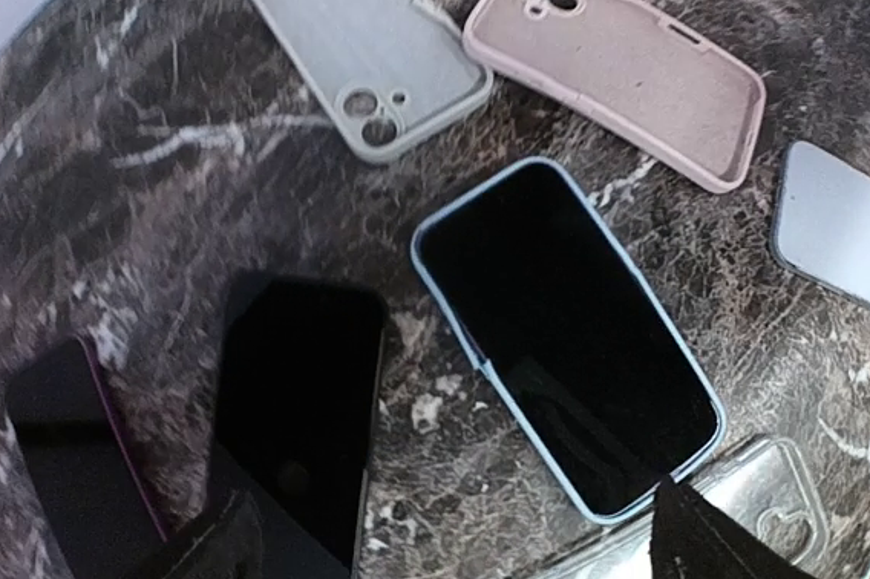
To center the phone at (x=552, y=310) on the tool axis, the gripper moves 4.0 cm to the right and 2.2 cm down.
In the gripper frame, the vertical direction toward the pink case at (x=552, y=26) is up.
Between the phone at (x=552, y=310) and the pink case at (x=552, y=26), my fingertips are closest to the phone.
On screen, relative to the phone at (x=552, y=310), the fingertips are lower.
